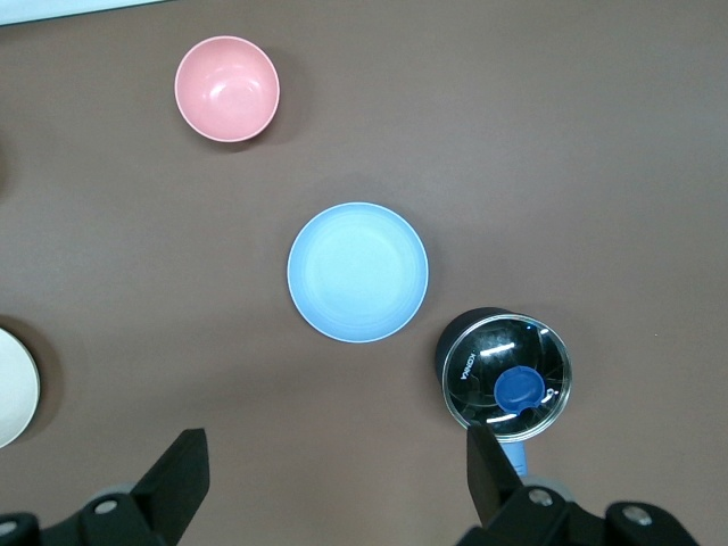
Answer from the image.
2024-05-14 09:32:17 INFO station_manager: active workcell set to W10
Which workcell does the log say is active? W10
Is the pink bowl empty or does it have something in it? It's empty
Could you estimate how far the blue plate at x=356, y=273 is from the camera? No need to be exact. ~64 centimeters
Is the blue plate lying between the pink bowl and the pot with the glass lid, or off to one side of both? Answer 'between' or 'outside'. Between
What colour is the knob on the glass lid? Blue
